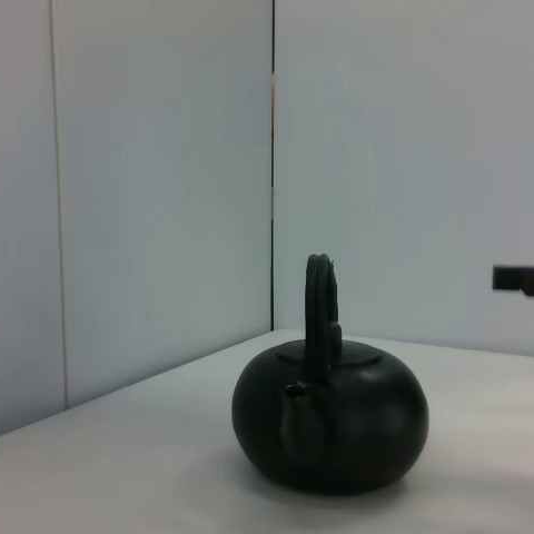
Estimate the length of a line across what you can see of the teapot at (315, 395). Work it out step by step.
Real size ≈ 11.5 cm
Edge pixels: (242, 449), (379, 349)
Apparent size = √((379 − 242)² + (449 − 349)²) = 170 px
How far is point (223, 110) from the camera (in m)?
0.820
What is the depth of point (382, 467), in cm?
42.5
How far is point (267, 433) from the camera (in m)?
0.437
